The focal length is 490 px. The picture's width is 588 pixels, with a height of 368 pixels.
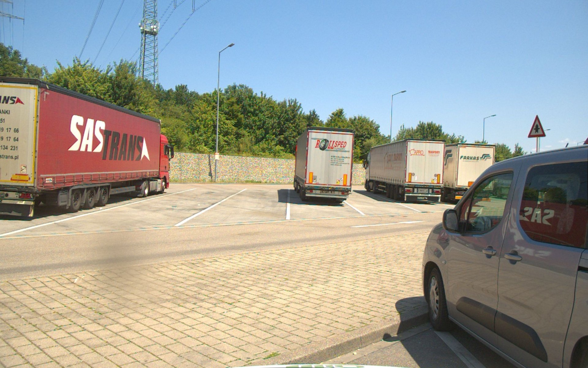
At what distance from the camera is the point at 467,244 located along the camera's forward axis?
4551mm

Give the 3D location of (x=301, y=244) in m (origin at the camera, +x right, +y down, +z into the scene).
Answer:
(0.07, 1.37, 11.28)

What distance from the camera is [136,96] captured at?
147 feet

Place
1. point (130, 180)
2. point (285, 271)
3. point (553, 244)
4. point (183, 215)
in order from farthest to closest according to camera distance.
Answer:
point (130, 180), point (183, 215), point (285, 271), point (553, 244)

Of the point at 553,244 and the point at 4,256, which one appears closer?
the point at 553,244

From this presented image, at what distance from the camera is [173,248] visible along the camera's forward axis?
10.3 meters

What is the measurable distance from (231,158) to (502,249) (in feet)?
155

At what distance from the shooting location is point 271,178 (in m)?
53.8

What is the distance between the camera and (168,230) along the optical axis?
1433cm

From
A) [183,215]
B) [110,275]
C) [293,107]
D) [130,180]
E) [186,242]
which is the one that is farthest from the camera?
[293,107]

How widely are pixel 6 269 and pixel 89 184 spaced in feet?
37.5

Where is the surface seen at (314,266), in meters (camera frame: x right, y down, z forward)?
(0.25, 1.32, 7.98)

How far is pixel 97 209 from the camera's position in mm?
18993

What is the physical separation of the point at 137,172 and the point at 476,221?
71.2 ft

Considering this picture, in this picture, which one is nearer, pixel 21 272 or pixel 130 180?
pixel 21 272

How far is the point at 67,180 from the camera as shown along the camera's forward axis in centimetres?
1664

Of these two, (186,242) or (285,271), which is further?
(186,242)

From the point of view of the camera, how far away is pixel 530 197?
3620 millimetres

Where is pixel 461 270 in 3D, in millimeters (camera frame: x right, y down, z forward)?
(1539, 807, 4693)

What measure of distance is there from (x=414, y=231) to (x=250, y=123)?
43200 mm

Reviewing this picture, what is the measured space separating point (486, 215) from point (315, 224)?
12.6m

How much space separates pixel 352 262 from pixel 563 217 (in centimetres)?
529

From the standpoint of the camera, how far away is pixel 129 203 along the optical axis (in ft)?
74.1
